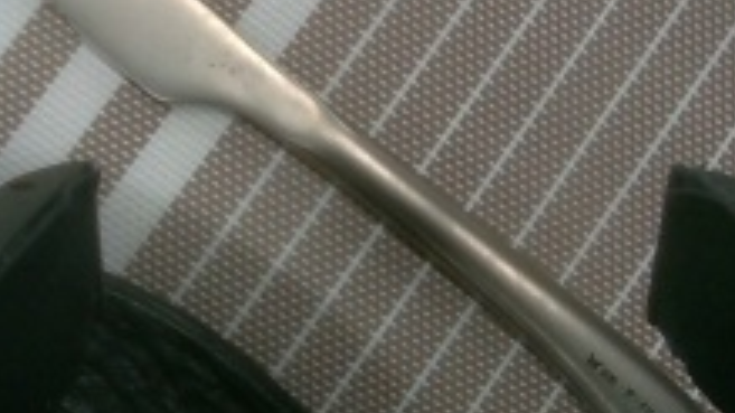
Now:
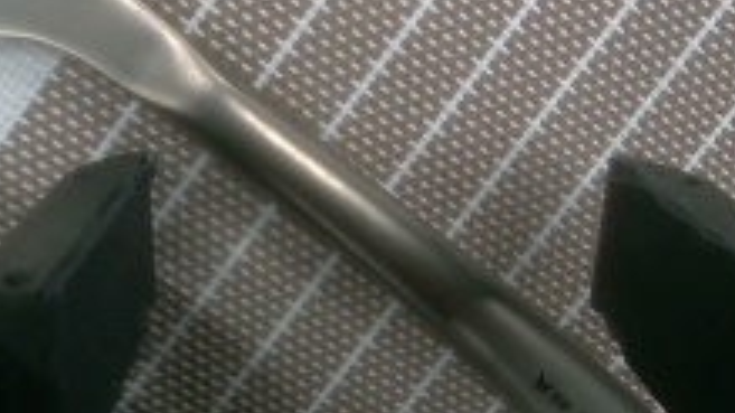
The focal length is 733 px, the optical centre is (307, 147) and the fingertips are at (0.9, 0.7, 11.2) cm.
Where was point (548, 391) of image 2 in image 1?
[598, 367]
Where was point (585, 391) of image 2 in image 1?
[633, 362]
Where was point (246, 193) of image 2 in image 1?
[361, 216]
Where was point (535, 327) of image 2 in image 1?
[588, 320]
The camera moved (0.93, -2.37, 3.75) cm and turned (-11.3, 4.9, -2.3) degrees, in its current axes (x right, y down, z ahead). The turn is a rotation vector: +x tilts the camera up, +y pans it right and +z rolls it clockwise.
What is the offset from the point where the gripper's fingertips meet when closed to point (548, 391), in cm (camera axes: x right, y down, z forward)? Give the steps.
Same point in image 1: (598, 367)
Lens distortion: small
With the camera's turn undone = (598, 367) rotated by (11.3, -4.9, 2.3) degrees = (512, 222)
Parallax in y = 222 − 391 = -169 px
Pixels from centre = 222 − 147 = 75 px
Depth = (focal length × move down − pixels from centre × move ahead) / parallax = (733 × (-2.37) − 75 × 3.75) / (-169) = (-1737.21 − 281.25) / (-169) = -2018.46 / (-169) = 11.9 cm
Right of the camera = (x − centre x) × depth / focal length = (548 − 307) × 11.9 / 733 = 3.9 cm
Down from the camera = (y − centre y) × depth / focal length = (391 − 147) × 11.9 / 733 = 4.0 cm
Offset = (right, down, depth) − fingertips = (3.9, 4.0, 11.9) − (0.9, 0.7, 11.2) = (3.0, 3.3, 0.7) cm
Between the fingers? no
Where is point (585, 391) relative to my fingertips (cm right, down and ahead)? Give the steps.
Same point in image 1: (633, 362)
Lens distortion: small
With the camera's turn undone = (633, 362) rotated by (11.3, -4.9, 2.3) degrees = (544, 218)
Parallax in y = 218 − 391 = -173 px
Pixels from centre = 218 − 147 = 71 px
Depth = (focal length × move down − pixels from centre × move ahead) / parallax = (733 × (-2.37) − 71 × 3.75) / (-173) = (-1737.21 − 266.25) / (-173) = -2003.46 / (-173) = 11.6 cm
Right of the camera = (x − centre x) × depth / focal length = (585 − 307) × 11.6 / 733 = 4.4 cm
Down from the camera = (y − centre y) × depth / focal length = (391 − 147) × 11.6 / 733 = 3.9 cm
Offset = (right, down, depth) − fingertips = (4.4, 3.9, 11.6) − (0.9, 0.7, 11.2) = (3.5, 3.2, 0.4) cm
Between the fingers? no
